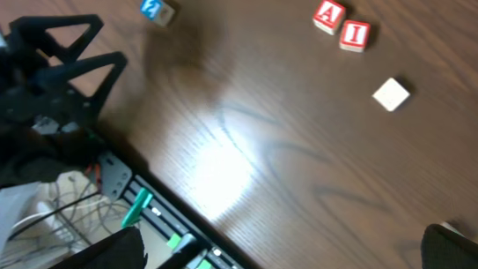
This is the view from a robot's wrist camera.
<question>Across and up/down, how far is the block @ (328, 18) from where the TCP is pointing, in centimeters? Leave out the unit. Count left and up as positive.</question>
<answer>(-6.2, +6.6)</answer>
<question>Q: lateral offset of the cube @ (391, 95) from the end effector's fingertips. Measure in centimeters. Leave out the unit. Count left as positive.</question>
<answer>-13.8</answer>
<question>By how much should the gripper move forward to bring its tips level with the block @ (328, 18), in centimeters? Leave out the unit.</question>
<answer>32.0</answer>
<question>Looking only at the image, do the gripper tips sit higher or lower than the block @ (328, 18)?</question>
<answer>lower</answer>
